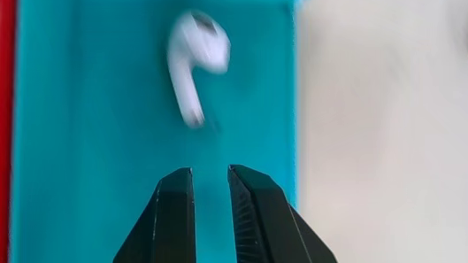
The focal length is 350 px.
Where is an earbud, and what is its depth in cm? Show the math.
Pixel: (199, 42)
Edge pixels: (179, 106), (211, 18)
Size in pixels = sqrt((211 - 179)^2 + (106 - 18)^2) = 94 px
Physical size: about 3.9 cm
Distance from the camera = focal length * physical size / size in pixels = 350 * 3.9 / 94 = 14.5 cm
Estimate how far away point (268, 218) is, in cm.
6.8
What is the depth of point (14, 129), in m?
0.112
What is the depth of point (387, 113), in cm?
16.8
